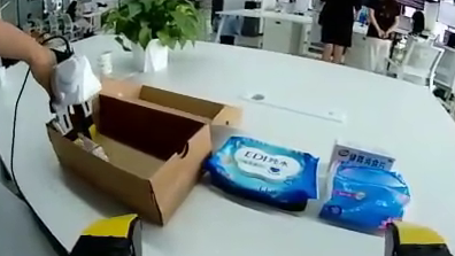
- If the camera image is displayed rotated a half-turn, which side, right or left, would the potted plant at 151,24 be on relative to the blue wipes pack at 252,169?
= right
- Suppose both were swapped for identical balls at the same spots. Which ball would appear larger, the blue wipes pack or the potted plant?
= the blue wipes pack
- Starting your eye at the potted plant in the image and moving it to the blue wipes pack, does your gaze move left or right?
= right
- Suppose the picture is drawn on a screen starting at its bottom row. Which shows up first, the blue wipes pack or the potted plant?
= the blue wipes pack
- Suppose a leash fixed at the camera lets a toy go as far as the blue wipes pack at most. Could the toy get to the potted plant?
= no
- Turning the picture 90 degrees anticlockwise into portrait, which half would hold the brown cardboard shoe box at 153,131, the top or bottom?
= bottom
